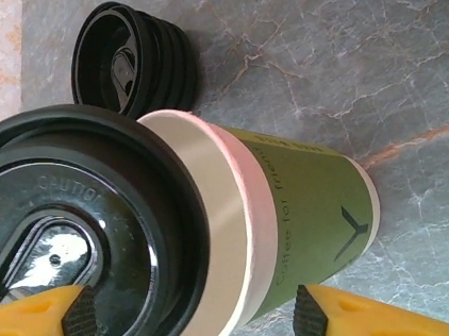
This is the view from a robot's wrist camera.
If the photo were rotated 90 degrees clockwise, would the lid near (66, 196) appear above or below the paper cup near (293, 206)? above
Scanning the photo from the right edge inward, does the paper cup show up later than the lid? no
